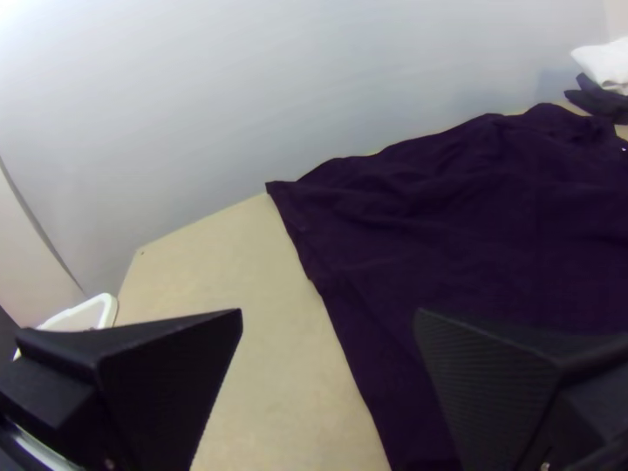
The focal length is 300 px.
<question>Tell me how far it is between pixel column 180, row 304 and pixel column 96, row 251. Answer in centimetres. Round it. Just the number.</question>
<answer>51</answer>
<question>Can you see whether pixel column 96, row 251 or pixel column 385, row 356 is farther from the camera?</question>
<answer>pixel column 96, row 251</answer>
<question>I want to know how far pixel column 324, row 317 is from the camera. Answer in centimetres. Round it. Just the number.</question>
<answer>25</answer>
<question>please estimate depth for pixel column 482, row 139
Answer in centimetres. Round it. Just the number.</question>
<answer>37</answer>
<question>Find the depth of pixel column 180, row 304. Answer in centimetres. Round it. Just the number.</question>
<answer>33</answer>
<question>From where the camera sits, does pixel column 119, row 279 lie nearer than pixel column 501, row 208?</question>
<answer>nope</answer>
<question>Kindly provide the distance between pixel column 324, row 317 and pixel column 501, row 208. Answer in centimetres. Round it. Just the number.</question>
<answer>21</answer>
